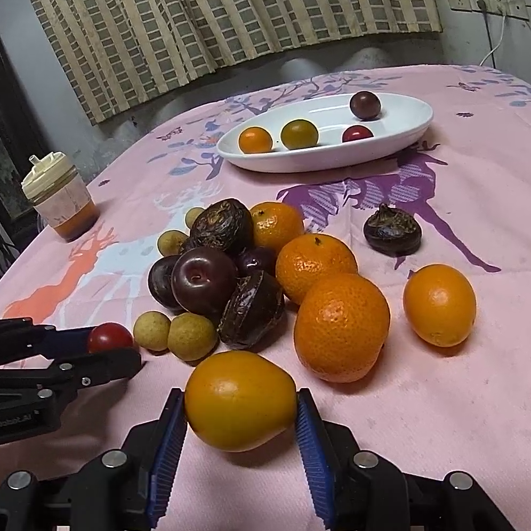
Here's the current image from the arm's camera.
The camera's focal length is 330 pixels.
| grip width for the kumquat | 4 cm. |
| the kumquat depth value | 10 cm. |
